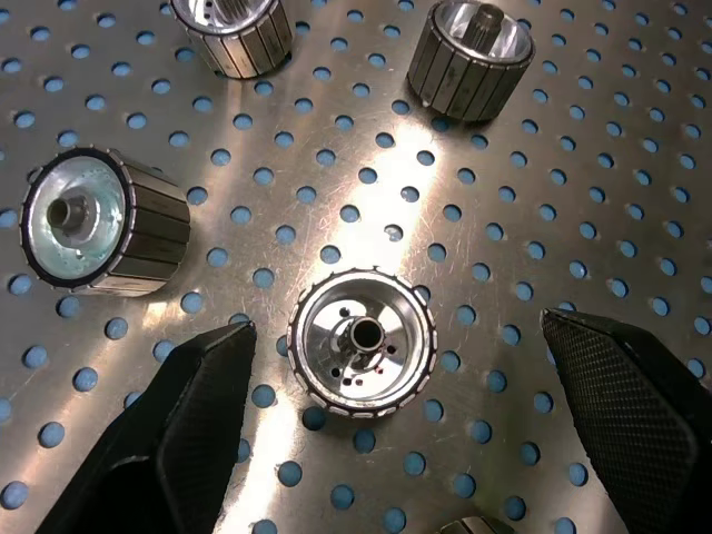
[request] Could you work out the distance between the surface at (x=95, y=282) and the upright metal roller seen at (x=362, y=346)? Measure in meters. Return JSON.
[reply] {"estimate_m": 0.070}
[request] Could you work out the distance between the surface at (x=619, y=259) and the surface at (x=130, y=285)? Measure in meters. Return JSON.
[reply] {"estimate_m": 0.155}
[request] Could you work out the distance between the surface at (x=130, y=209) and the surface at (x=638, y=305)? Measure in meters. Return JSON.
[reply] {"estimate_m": 0.159}
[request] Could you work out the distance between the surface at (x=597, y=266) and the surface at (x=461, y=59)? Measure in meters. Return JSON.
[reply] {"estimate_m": 0.082}
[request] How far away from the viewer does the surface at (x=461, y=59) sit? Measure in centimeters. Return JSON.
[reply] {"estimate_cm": 13.7}
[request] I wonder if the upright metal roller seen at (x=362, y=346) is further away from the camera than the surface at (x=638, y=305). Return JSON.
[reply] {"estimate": false}
